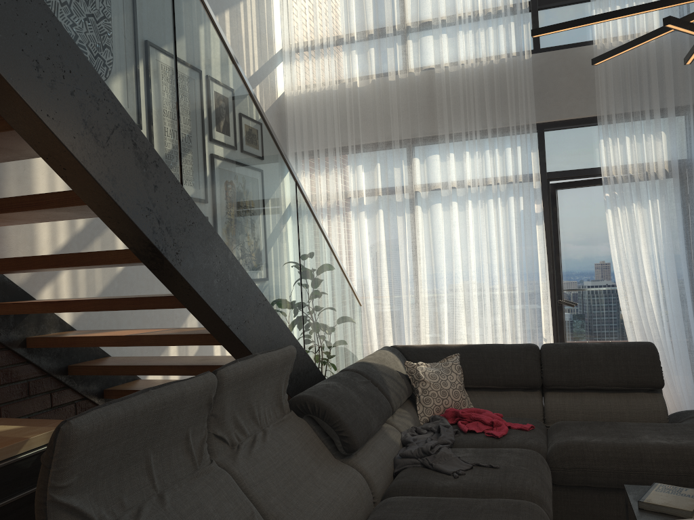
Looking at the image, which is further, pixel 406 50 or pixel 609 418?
pixel 406 50

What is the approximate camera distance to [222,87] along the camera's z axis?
7.94 ft

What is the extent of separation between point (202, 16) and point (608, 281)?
432cm

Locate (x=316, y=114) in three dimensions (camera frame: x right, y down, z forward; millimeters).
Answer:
(-289, -1393, 5761)

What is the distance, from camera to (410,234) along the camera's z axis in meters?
5.46

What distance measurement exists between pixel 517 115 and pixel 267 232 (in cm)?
336

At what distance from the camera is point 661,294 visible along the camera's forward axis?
4743 millimetres

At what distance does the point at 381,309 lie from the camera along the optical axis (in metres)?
5.62

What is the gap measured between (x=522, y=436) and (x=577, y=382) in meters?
0.68

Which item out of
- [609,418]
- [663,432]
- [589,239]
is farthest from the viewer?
[589,239]

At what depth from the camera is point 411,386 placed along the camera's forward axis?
11.5 feet

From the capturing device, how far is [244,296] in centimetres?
240

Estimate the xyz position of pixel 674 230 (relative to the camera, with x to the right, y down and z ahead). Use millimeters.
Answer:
(2617, -235, 4801)

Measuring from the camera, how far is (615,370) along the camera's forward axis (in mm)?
3422

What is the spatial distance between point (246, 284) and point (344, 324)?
139 cm

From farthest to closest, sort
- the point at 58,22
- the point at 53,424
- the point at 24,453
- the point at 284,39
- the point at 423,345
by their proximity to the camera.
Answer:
the point at 284,39 > the point at 423,345 > the point at 53,424 > the point at 24,453 > the point at 58,22

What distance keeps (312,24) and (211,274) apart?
4.29 m

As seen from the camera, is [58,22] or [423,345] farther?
[423,345]

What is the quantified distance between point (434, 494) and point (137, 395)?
4.37 feet

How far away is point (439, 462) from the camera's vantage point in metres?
2.59

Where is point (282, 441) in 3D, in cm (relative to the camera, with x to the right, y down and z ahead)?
(-24, 67, 224)

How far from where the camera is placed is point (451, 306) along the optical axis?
5335 millimetres

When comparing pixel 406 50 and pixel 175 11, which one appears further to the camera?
pixel 406 50
